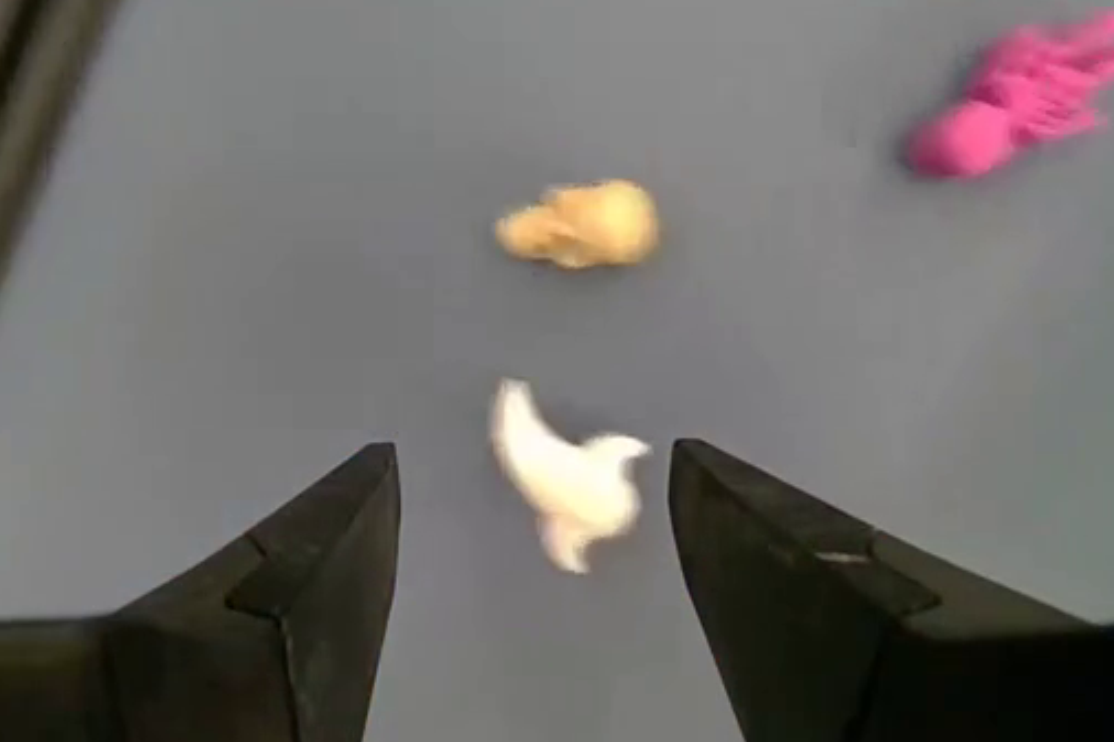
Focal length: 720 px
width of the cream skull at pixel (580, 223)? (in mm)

Just about 14 millimeters.

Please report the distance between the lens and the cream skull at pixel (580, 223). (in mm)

About 118 millimeters.

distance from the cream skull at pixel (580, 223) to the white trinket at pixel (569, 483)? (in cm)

roughly 4.7 centimeters

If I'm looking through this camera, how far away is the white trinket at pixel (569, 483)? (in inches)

Somewhere near 5.2 inches.

